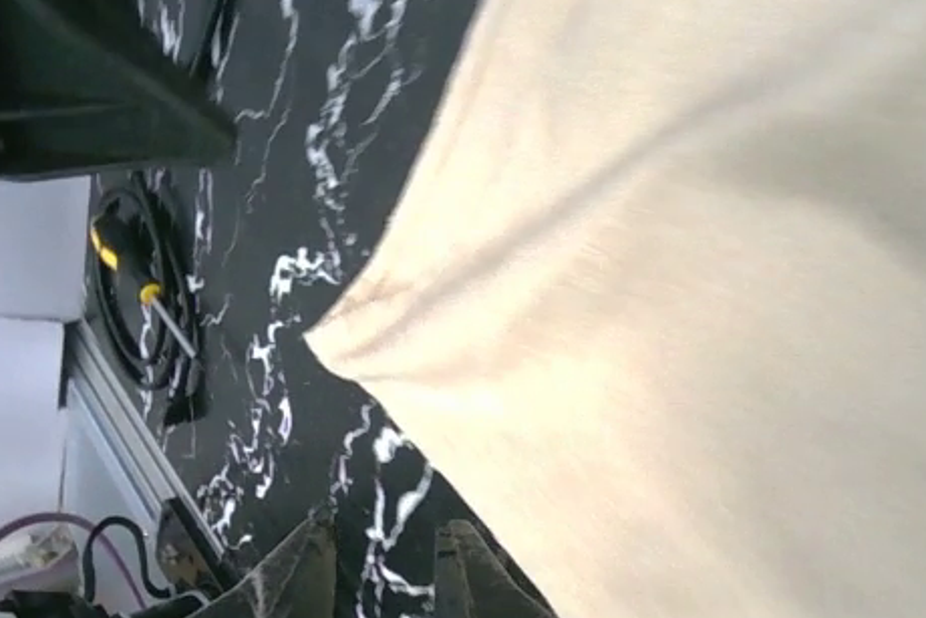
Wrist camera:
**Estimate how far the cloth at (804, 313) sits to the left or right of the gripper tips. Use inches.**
It comes to 4.3 inches to the right.

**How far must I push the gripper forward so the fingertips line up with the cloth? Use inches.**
3.5 inches in the pointing direction.

